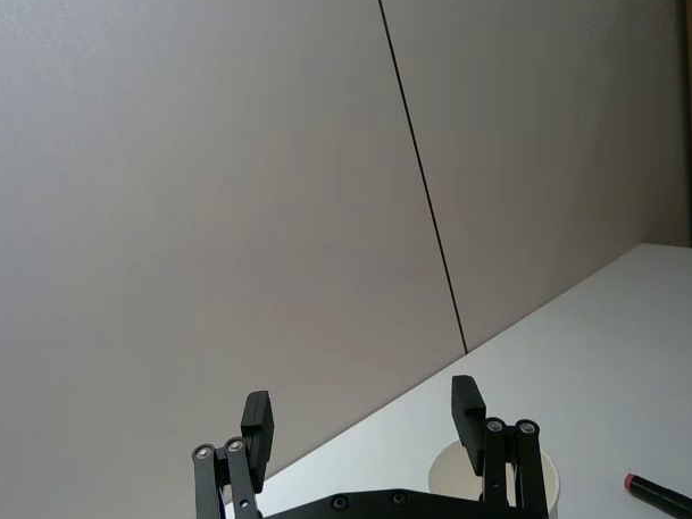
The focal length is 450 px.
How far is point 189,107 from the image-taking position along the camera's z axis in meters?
0.434

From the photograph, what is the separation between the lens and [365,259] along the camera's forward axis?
55.4cm

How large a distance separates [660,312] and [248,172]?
583 mm

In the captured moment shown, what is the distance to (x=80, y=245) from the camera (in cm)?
40.8

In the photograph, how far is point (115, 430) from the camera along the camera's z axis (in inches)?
17.54

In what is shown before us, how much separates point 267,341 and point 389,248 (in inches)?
7.41

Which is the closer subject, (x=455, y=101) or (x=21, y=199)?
(x=21, y=199)

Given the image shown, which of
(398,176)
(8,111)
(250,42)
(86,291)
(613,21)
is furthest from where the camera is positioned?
(613,21)

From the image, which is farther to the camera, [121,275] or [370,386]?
[370,386]

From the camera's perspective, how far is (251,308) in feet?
1.623

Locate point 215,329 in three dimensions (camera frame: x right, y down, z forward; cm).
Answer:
(-14.0, 7.5, 47.9)

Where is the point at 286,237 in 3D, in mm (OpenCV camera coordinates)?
(-66, -24, 502)

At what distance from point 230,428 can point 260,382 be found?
0.199ft

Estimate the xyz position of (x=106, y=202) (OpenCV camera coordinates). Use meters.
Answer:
(-0.224, -0.053, 0.413)

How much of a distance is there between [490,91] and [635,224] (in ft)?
1.364

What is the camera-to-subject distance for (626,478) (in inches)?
15.32

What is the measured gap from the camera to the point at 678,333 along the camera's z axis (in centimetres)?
56.8

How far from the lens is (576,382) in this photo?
53.9cm

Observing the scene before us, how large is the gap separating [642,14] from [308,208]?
0.667m

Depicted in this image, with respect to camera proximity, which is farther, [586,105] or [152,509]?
[586,105]

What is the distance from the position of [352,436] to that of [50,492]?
32.0 centimetres

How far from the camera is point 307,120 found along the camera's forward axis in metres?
0.493

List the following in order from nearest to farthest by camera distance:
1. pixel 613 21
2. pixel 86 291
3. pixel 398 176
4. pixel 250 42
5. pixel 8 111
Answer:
pixel 8 111, pixel 86 291, pixel 250 42, pixel 398 176, pixel 613 21
